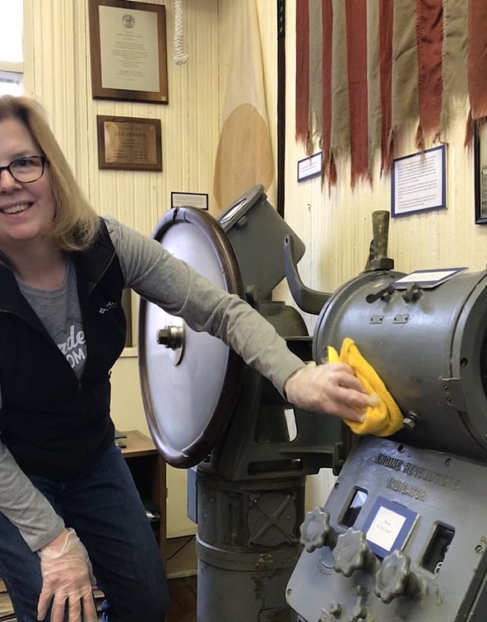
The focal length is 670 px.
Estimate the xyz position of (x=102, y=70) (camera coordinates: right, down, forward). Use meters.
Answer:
(-0.59, -1.01, 2.80)

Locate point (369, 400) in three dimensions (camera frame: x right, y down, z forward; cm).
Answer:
(20, 14, 107)

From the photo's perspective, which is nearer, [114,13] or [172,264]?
[172,264]

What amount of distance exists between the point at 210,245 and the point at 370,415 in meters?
0.65

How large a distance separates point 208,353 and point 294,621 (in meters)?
0.70

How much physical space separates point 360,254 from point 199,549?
3.09 ft

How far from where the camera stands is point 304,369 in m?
1.22

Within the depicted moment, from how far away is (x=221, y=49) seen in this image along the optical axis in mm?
2965

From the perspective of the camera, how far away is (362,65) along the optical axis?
1.87m

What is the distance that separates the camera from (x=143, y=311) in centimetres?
202

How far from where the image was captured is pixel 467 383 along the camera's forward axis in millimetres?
943

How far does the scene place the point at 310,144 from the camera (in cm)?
217

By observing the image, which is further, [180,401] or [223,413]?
[180,401]

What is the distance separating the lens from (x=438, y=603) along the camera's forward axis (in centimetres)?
90

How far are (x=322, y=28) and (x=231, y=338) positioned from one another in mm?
1196

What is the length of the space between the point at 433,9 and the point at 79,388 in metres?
1.19

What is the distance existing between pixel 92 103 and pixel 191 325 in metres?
1.71

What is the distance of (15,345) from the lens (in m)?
1.28

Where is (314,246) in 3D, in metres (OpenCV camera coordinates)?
(0.24, -0.21, 2.24)

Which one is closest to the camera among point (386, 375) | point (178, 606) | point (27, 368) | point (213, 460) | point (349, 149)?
point (386, 375)

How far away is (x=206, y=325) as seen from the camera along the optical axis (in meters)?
1.40

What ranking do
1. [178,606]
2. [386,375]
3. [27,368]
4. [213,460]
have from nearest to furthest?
[386,375], [27,368], [213,460], [178,606]

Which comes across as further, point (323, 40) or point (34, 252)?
point (323, 40)
